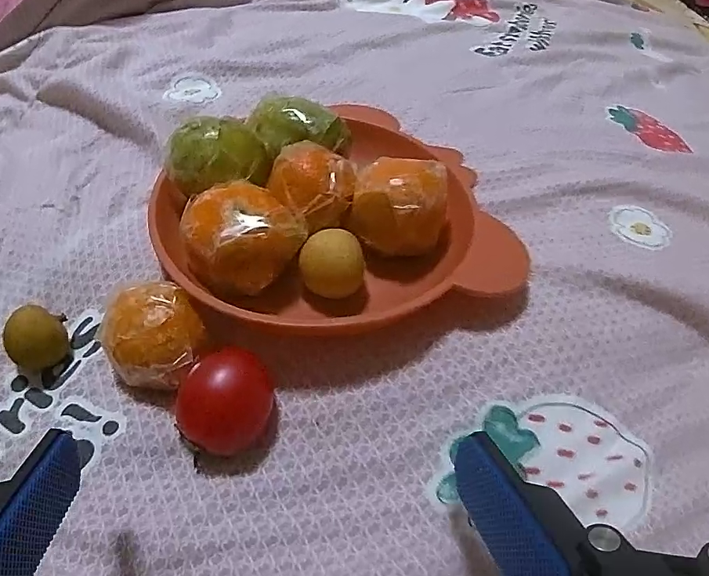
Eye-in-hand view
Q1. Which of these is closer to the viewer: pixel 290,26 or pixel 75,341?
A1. pixel 75,341

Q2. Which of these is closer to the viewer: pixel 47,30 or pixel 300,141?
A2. pixel 300,141

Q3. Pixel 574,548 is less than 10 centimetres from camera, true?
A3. yes

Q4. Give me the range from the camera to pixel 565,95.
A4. 30.8 centimetres

